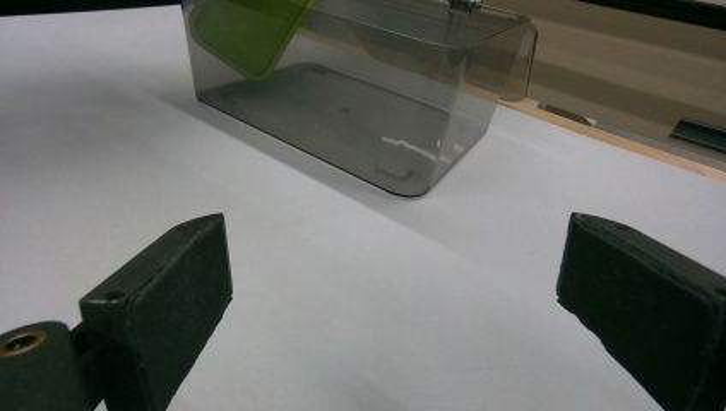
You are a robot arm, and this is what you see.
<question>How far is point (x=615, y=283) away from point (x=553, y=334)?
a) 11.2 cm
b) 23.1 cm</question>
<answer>a</answer>
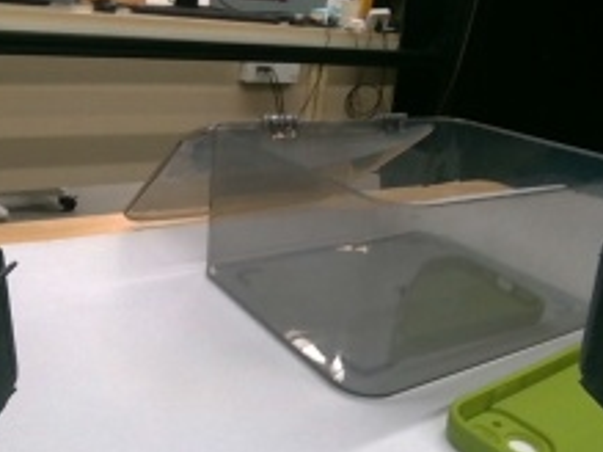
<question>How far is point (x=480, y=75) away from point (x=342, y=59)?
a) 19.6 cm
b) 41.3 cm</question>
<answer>b</answer>
